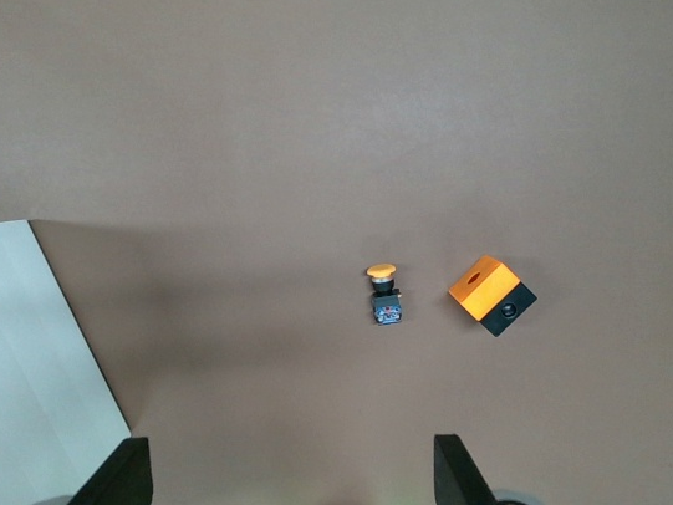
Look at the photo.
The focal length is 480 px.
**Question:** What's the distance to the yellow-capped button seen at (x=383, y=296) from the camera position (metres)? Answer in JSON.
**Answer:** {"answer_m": 0.644}

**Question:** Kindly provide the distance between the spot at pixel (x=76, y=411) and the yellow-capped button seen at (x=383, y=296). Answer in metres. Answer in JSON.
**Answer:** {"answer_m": 0.426}

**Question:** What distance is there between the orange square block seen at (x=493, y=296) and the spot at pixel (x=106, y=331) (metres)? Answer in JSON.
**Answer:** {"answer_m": 0.536}

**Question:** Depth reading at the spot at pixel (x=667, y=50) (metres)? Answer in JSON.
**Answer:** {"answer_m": 0.618}

